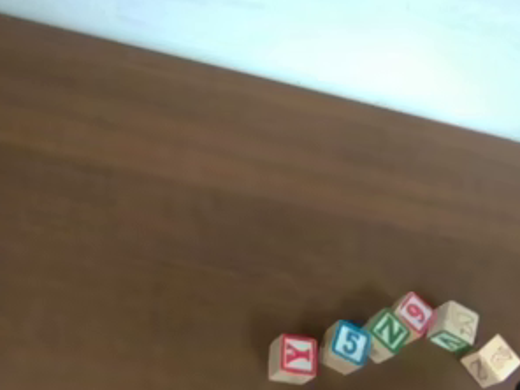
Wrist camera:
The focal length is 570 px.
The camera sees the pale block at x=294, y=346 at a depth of 447 mm.
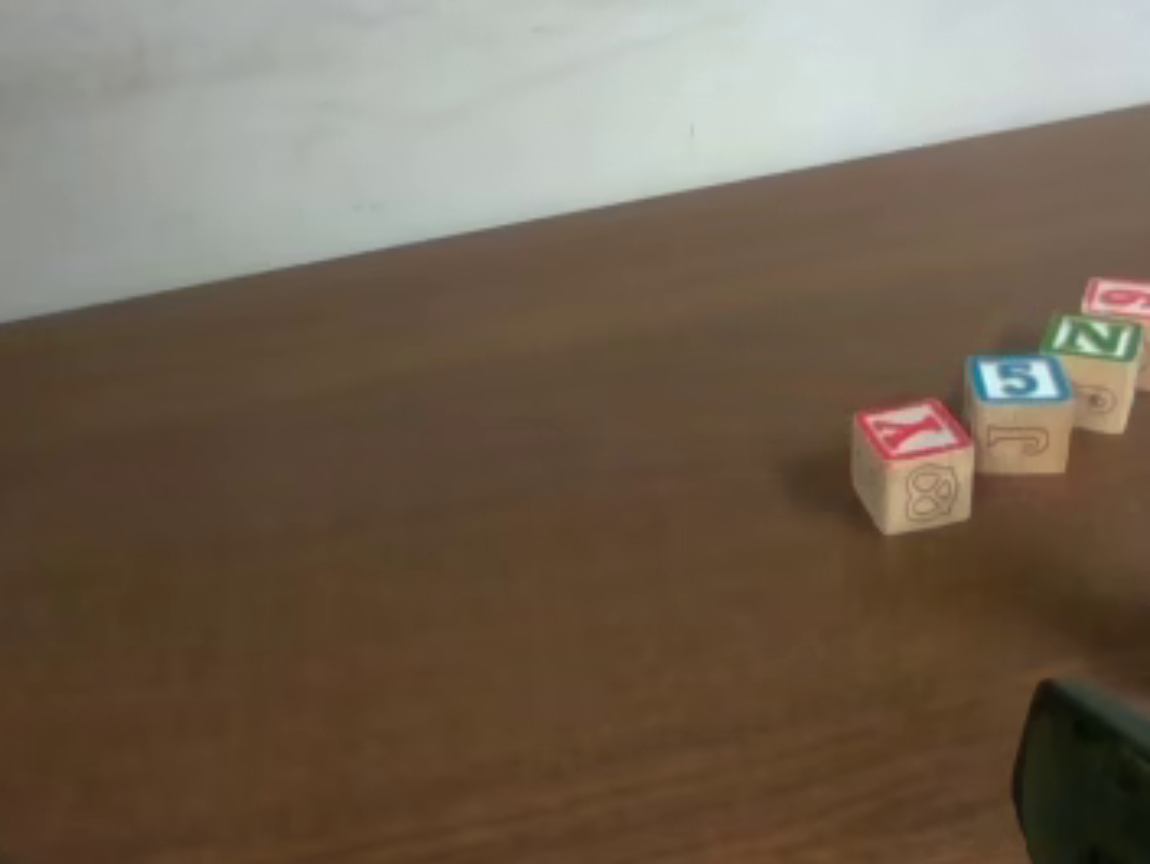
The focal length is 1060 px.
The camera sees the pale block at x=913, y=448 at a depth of 340 mm.
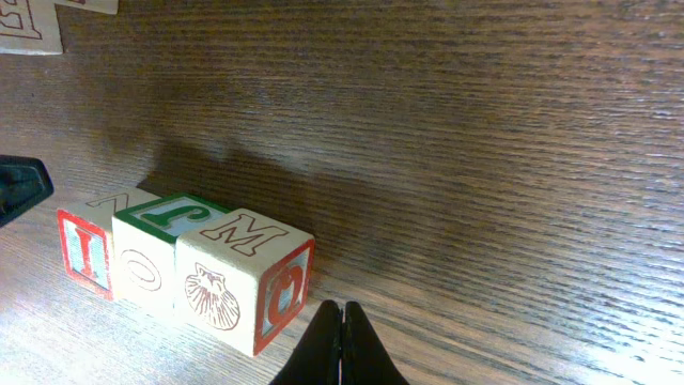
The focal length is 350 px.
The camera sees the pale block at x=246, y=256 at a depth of 97 mm.
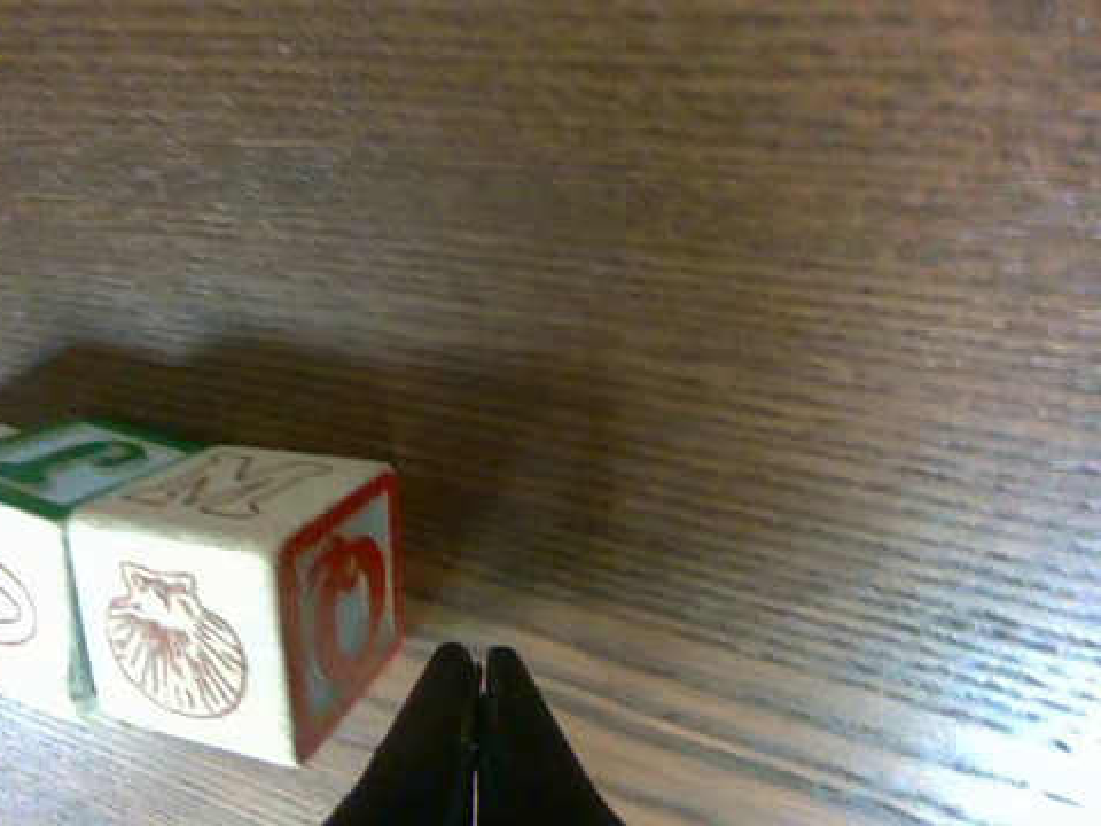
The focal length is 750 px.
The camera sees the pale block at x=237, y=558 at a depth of 86 mm.
